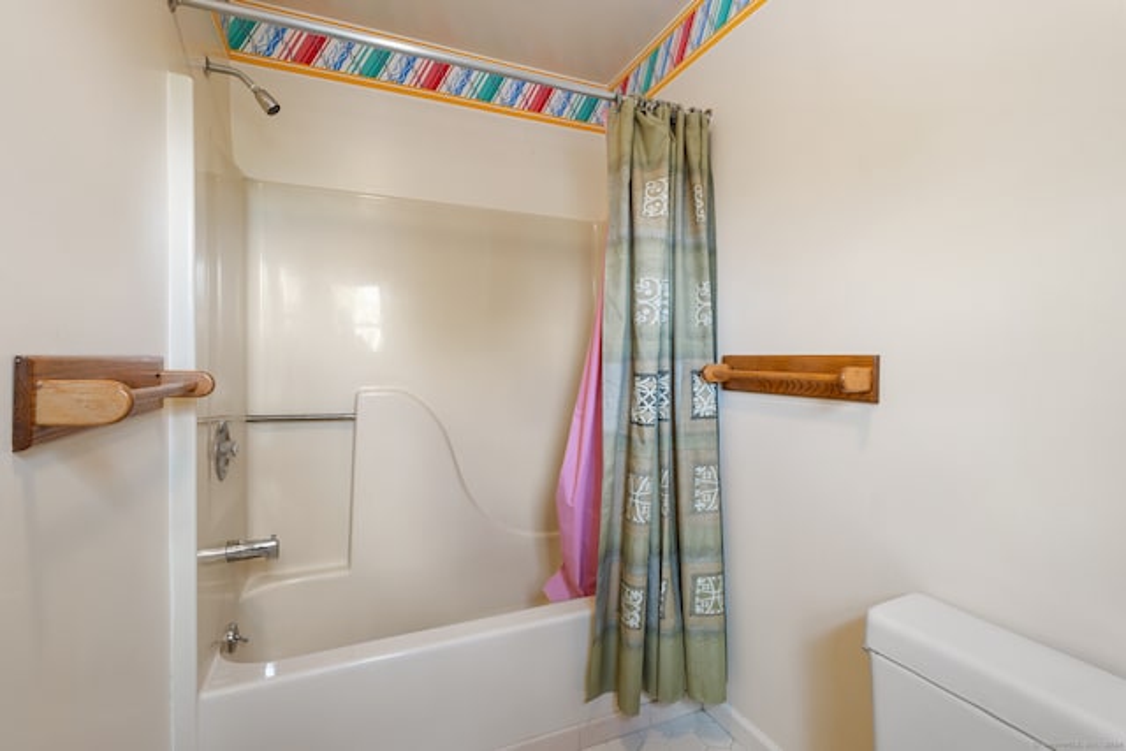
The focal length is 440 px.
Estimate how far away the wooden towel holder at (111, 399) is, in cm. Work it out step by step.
Edges: (12, 388), (213, 390)
Actual size ≈ 21.8 cm
Size in the image = √((213 − 12)² + (390 − 388)²) = 201 px
Distance = focal length × actual size ÷ size in the image = 440 × 21.8 ÷ 201 = 47.7 cm
